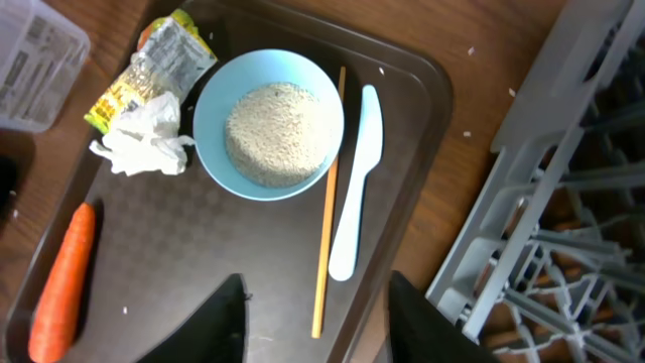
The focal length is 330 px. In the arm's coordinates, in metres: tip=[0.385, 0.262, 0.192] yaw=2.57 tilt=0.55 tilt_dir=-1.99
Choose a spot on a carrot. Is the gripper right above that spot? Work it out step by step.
Carrot: at (56, 313)
Going straight down, the gripper lands at: (340, 245)
Gap right in the image ~ -0.247 m
Gap up in the image ~ -0.061 m
Image right, in the arm's axes = (cos(yaw), sin(yaw)) = (cos(2.57), sin(2.57)) = (-0.841, 0.541)
Image up, in the arm's axes = (-sin(yaw), cos(yaw)) = (-0.541, -0.841)
Move = gap right * image right + gap up * image up = -0.247 * (-0.841, 0.541) + (-0.061) * (-0.541, -0.841) = (0.241, -0.082) m
New position = tip + move = (0.385, 0.262) + (0.241, -0.082) = (0.626, 0.180) m
Length of the move = sqrt(0.241**2 + (-0.082)**2) = 0.255 m
Lined up (within 0.02 m)? 0.255 >= 0.02, so no
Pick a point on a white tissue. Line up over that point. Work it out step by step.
White tissue: at (142, 145)
Going straight down, the gripper lands at: (340, 245)
Gap right in the image ~ -0.168 m
Gap up in the image ~ 0.083 m
Image right, in the arm's axes = (cos(yaw), sin(yaw)) = (cos(2.57), sin(2.57)) = (-0.841, 0.541)
Image up, in the arm's axes = (-sin(yaw), cos(yaw)) = (-0.541, -0.841)
Move = gap right * image right + gap up * image up = -0.168 * (-0.841, 0.541) + 0.083 * (-0.541, -0.841) = (0.096, -0.161) m
New position = tip + move = (0.385, 0.262) + (0.096, -0.161) = (0.481, 0.101) m
Length of the move = sqrt(0.096**2 + (-0.161)**2) = 0.187 m
Lined up already (within 0.02 m)? 0.187 >= 0.02, so no
